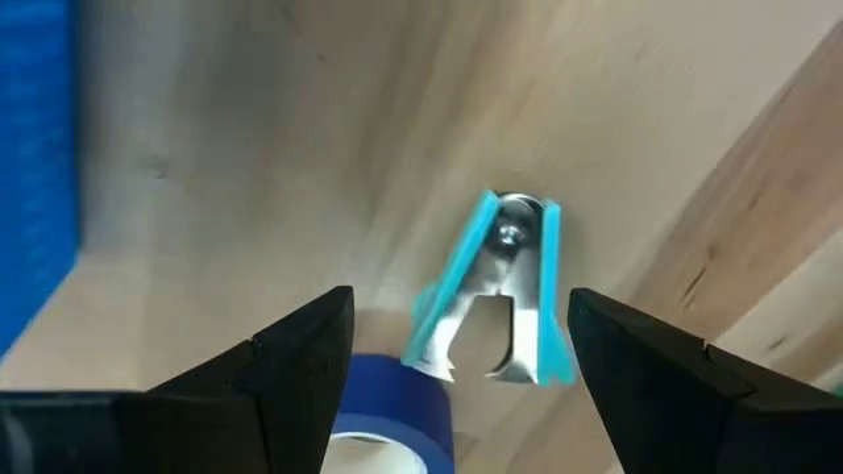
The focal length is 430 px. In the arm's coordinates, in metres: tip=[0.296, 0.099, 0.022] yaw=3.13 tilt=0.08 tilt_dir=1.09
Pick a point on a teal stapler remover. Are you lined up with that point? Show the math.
Teal stapler remover: pixel (523, 270)
Spot straight below the gripper: (461, 282)
Gap right in the picture ≈ 0.017 m
Gap up in the picture ≈ 0.006 m
Picture right, in the arm's axes = (cos(yaw), sin(yaw)) = (cos(3.13), sin(3.13)) = (-1.000, 0.012)
Picture up, in the arm's axes = (-sin(yaw), cos(yaw)) = (-0.012, -1.000)
Move = gap right × picture right + gap up × picture up = 0.017 × (-1.000, 0.012) + 0.006 × (-0.012, -1.000) = (-0.017, -0.006) m
Target = tip + move = (0.296, 0.099) + (-0.017, -0.006) = (0.279, 0.093) m
Length of the move = √((-0.017)² + (-0.006)²) = 0.018 m
Lined up (within 0.02 m)? 0.018 < 0.02, so yes
